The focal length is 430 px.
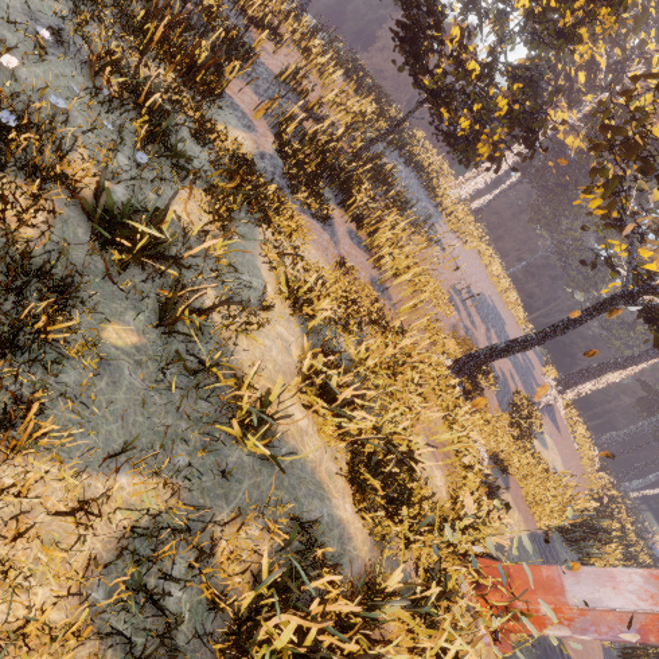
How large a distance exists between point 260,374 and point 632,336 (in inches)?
2969

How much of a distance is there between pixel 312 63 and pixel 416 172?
14.3 meters

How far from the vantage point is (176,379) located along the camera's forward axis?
6.21 metres

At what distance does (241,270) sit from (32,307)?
4787mm

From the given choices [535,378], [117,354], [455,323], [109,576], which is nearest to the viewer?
[109,576]

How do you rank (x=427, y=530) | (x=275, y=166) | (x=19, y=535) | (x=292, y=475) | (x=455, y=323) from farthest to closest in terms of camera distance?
(x=455, y=323), (x=275, y=166), (x=427, y=530), (x=292, y=475), (x=19, y=535)

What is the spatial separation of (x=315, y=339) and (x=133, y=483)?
20.4 ft

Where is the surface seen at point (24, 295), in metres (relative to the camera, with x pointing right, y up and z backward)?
(-3.79, 0.43, -5.03)

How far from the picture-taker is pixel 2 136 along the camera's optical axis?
5847 mm

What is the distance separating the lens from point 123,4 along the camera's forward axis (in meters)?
11.3

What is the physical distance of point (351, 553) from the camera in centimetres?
743

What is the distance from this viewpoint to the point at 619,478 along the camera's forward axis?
63.2m

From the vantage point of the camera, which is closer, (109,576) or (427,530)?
(109,576)

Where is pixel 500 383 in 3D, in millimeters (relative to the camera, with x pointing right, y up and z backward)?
(9686, -3162, -25594)

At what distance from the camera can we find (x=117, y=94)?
860 cm

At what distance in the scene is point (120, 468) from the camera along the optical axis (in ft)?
15.5

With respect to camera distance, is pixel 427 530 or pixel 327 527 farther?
pixel 427 530

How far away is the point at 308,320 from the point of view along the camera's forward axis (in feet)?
33.9

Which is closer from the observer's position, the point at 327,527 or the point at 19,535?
the point at 19,535

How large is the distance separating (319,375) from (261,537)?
348 cm

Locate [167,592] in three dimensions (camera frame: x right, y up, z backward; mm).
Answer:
(-1601, -2588, -4020)

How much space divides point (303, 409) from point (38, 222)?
5.41 meters

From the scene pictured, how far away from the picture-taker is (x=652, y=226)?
44271 millimetres
